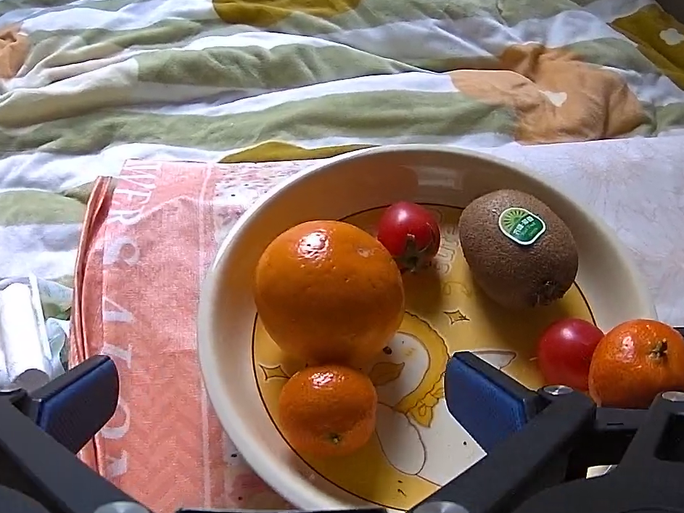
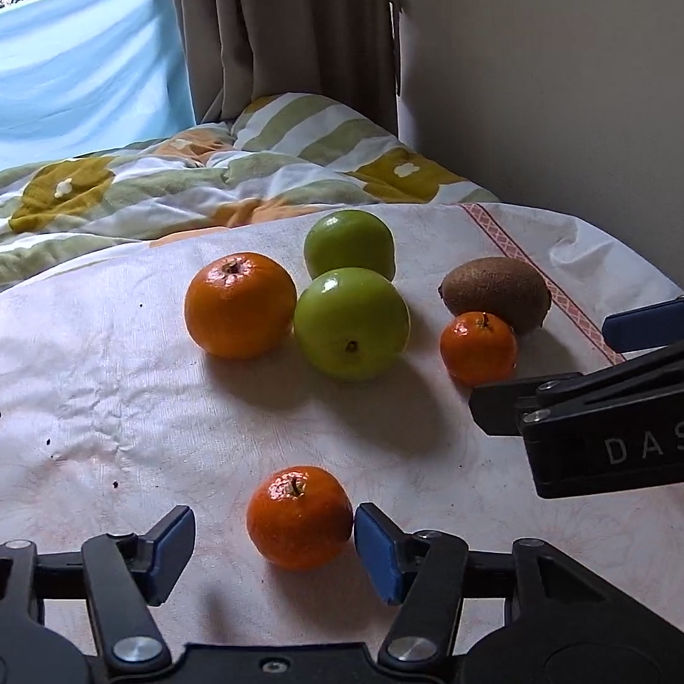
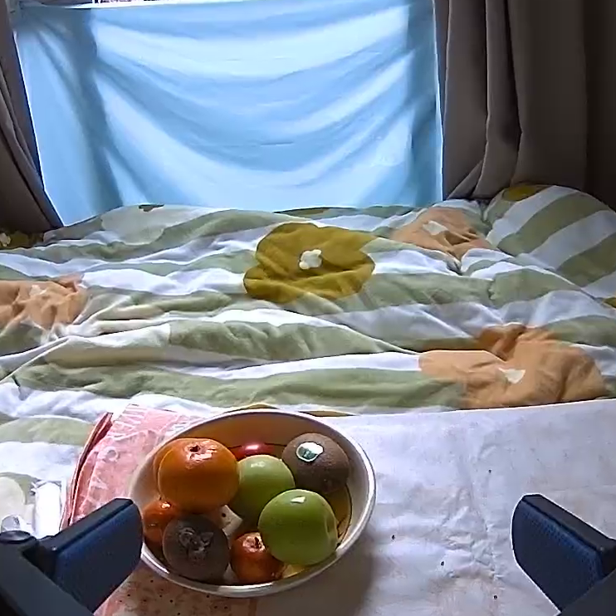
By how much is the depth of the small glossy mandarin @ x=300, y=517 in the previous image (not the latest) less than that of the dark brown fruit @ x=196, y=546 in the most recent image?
10.2 inches
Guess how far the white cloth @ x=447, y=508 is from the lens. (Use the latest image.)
roughly 19.4 inches
